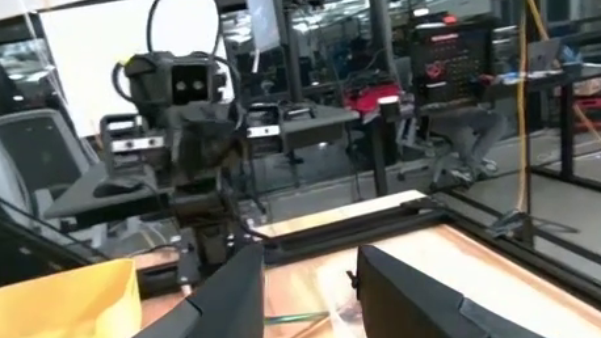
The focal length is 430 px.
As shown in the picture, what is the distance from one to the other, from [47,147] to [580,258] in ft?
8.660

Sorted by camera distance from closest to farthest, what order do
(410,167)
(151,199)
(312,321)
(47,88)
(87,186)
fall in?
(312,321) → (151,199) → (87,186) → (47,88) → (410,167)

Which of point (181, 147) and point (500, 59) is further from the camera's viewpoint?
point (500, 59)

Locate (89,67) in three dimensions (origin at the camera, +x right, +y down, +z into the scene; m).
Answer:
(-1.435, -0.691, 2.834)

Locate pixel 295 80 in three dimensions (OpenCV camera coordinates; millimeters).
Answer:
(-18, -298, 1456)

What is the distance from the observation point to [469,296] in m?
0.491

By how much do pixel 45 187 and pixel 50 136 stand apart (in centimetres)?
30.2

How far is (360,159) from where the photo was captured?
3748 millimetres

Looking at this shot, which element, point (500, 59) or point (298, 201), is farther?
point (298, 201)

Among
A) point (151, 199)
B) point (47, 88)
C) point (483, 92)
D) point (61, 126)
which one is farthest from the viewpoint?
point (47, 88)

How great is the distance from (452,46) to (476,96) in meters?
0.299

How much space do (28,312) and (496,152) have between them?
3.664 metres

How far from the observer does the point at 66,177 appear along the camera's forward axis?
2.034 metres

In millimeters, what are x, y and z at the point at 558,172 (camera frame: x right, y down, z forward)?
(1838, 28, 3140)

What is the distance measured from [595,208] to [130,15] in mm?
3155

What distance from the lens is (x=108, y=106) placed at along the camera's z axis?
2.916m

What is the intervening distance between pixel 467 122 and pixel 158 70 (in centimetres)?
308.2

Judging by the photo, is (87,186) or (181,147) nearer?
(181,147)

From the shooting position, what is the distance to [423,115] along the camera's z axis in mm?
2376

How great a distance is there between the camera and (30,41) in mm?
2986

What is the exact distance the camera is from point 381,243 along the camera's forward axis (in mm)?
663

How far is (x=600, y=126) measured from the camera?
388.3cm

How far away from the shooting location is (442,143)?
3.429 m
